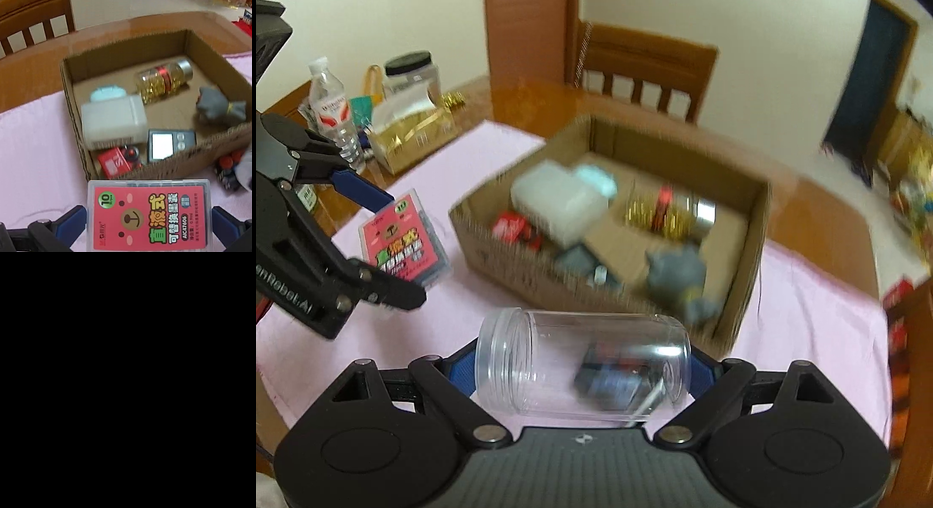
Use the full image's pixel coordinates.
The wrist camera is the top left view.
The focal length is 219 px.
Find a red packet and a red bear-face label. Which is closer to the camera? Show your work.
Red packet: at (114, 162), depth ≈ 26.1 cm
Red bear-face label: at (148, 218), depth ≈ 13.8 cm
Comparison: 13.8 < 26.1
Closer: red bear-face label
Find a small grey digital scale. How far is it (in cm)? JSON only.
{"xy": [170, 146], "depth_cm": 29.7}
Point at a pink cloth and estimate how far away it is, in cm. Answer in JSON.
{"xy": [28, 165], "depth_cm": 30.2}
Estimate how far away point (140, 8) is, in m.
2.19
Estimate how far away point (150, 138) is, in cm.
30.1
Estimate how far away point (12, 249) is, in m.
0.07
